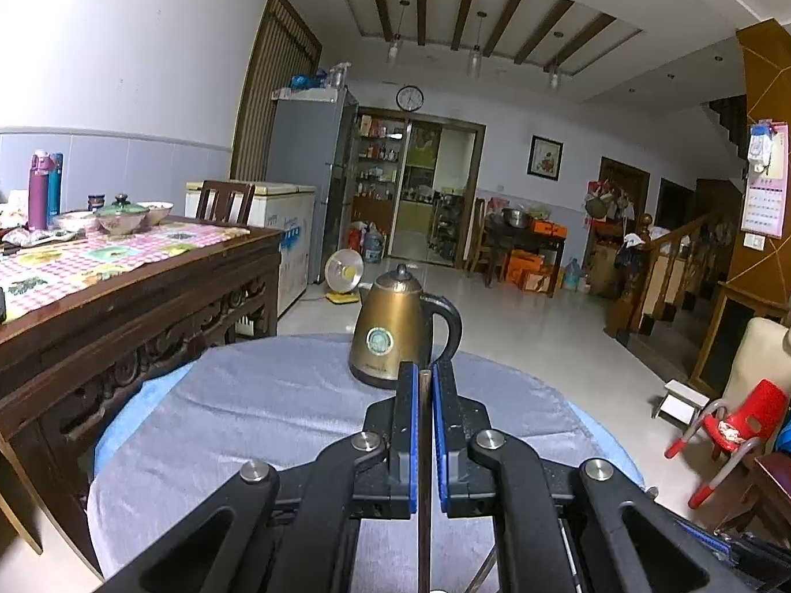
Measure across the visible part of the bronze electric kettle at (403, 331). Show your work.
Real size: about 22.4 cm
Edges: (362, 381), (433, 295)
Apparent size = sqrt((433 - 362)^2 + (381 - 295)^2) = 112 px
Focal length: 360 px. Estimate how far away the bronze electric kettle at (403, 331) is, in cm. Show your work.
Distance from the camera = focal length * real size / apparent size = 360 * 22.4 / 112 = 72.0 cm
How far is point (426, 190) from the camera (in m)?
5.130
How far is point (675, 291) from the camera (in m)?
2.842
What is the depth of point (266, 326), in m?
1.076
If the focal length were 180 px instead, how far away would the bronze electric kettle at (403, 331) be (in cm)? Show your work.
Distance from the camera = focal length * real size / apparent size = 180 * 22.4 / 112 = 36.0 cm
